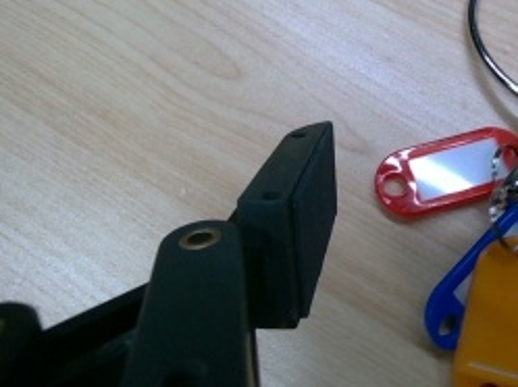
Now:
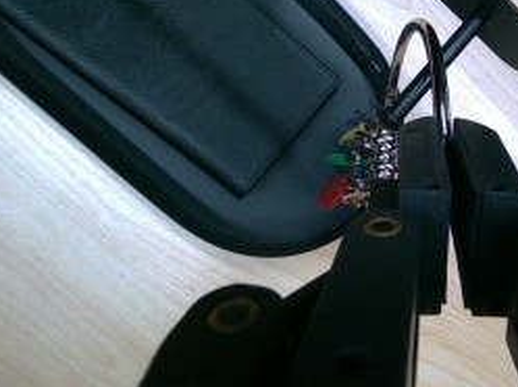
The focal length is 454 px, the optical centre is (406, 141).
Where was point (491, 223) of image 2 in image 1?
on the gripper
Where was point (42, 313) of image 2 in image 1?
[117, 9]
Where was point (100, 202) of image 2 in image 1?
out of view
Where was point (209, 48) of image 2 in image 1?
out of view
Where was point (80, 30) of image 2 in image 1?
out of view
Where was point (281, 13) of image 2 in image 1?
out of view
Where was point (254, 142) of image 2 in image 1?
out of view
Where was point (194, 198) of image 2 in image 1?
out of view
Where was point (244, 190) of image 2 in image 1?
out of view
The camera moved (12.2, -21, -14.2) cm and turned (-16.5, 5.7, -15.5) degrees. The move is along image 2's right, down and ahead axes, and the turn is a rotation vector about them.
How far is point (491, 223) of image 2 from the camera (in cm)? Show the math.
In image 1: it moves with the camera, so can't triangulate
Estimated depth ≈ 7.9 cm
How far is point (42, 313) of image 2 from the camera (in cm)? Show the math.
In image 1: (117, 9)
Lens distortion: small
With the camera's turn undone = (117, 9) rotated by (16.5, -5.7, 15.5) degrees = (68, -273)
Parallax in y = -273 - 313 = -586 px
Pixels from centre = -273 - 141 = -414 px
Depth = (focal length * move down - pixels from centre * move ahead) / parallax = (454 * (-21) - (-414) * (-14.2)) / (-586) = (-9534 - 5878.8) / (-586) = -15412.8 / (-586) = 26.3 cm
